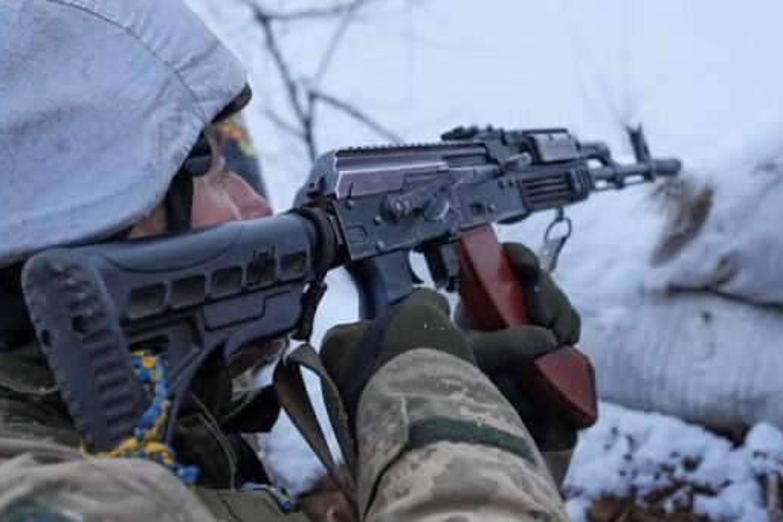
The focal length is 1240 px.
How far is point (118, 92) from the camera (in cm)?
104.9
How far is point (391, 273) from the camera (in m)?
1.354
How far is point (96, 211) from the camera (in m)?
1.029
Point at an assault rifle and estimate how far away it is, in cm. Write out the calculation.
Pixel: (298, 257)
Endpoints: (41, 339), (678, 170)
Size in the image = √((678 - 41)² + (339 - 170)²) = 659 px
Actual size ≈ 64.3 cm
Distance from the camera = focal length · actual size / size in the image = 1240 · 64.3 / 659 = 121.0 cm
